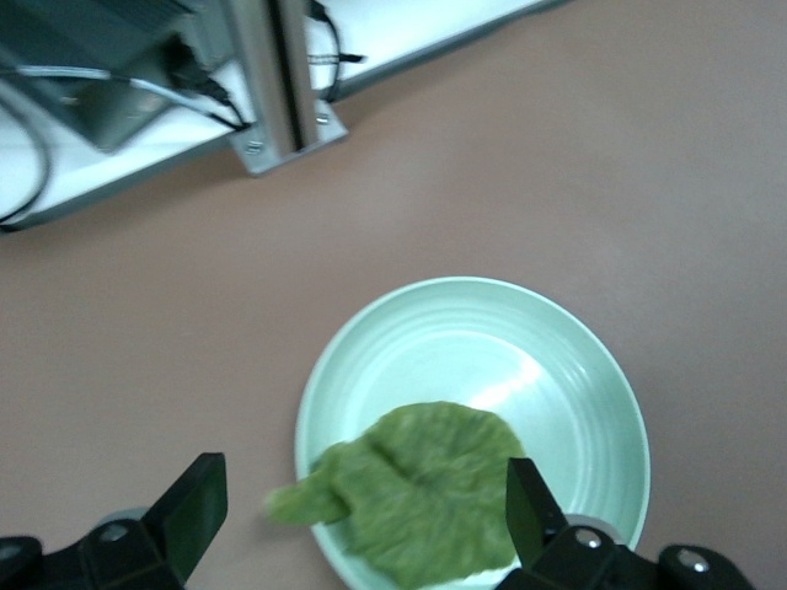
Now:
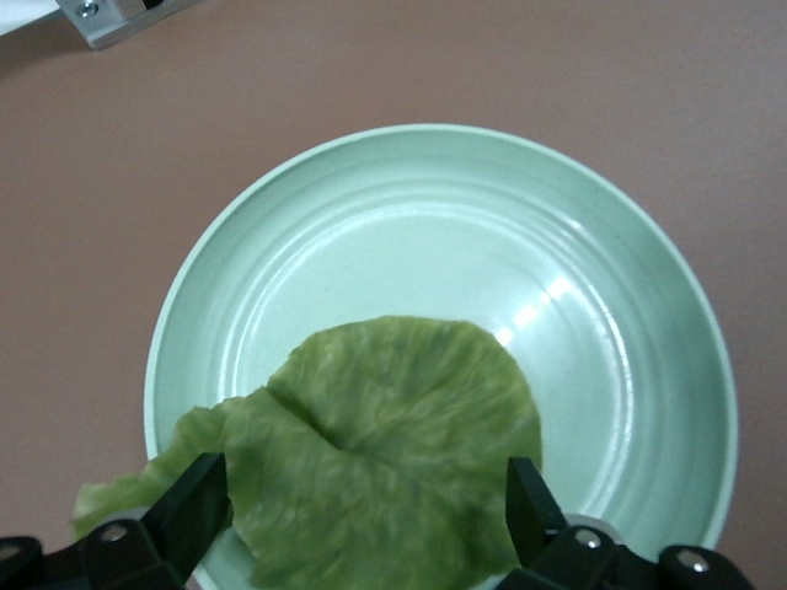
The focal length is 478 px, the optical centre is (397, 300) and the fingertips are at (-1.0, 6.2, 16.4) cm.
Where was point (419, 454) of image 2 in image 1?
[456, 491]
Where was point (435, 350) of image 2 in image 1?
[470, 428]
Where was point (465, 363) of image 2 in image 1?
[488, 438]
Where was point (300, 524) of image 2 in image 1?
[384, 522]
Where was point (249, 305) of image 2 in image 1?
[358, 381]
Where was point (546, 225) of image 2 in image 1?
[540, 344]
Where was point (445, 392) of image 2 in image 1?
[474, 455]
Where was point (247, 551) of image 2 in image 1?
[351, 533]
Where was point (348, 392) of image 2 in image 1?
[415, 446]
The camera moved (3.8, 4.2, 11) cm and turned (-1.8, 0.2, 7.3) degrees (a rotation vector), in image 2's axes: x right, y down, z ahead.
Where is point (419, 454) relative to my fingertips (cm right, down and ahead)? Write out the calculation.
Same point in image 1: (456, 491)
Lens distortion: small
Without the rotation = (456, 491) rotated by (1.8, -0.2, -7.3) degrees = (476, 465)
Shift in x = 476 - 419 = 57 px
Pixels from centre = 476 - 397 = 79 px
Depth = (focal length * move right - pixels from centre * move ahead) / shift = (478 * 3.8 - 79 * 11) / 57 = (1816.4 - 869) / 57 = 947.4 / 57 = 16.6 cm
Right of the camera = (x - centre x) * depth / focal length = (419 - 397) * 16.6 / 478 = 0.8 cm
Down from the camera = (y - centre y) * depth / focal length = (454 - 300) * 16.6 / 478 = 5.3 cm
From the fingertips = (right, down, depth) - fingertips = (0.8, 5.3, 16.6) - (-1.0, 6.2, 16.4) = (1.8, -0.9, 0.2) cm
Between the fingers? yes
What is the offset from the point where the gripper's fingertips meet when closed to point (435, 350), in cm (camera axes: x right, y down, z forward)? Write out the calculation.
Same point in image 1: (470, 428)
Lens distortion: small
Without the rotation = (470, 428) rotated by (1.8, -0.2, -7.3) degrees = (482, 402)
Shift in y = 402 - 350 = 52 px
Pixels from centre = 402 - 300 = 102 px
Depth = (focal length * move down - pixels from centre * move ahead) / shift = (478 * 4.2 - 102 * 11) / 52 = (2007.6 - 1122) / 52 = 885.6 / 52 = 17.0 cm
Right of the camera = (x - centre x) * depth / focal length = (435 - 397) * 17.0 / 478 = 1.4 cm
Down from the camera = (y - centre y) * depth / focal length = (350 - 300) * 17.0 / 478 = 1.8 cm
From the fingertips = (right, down, depth) - fingertips = (1.4, 1.8, 17.0) - (-1.0, 6.2, 16.4) = (2.4, -4.4, 0.6) cm
Between the fingers? no
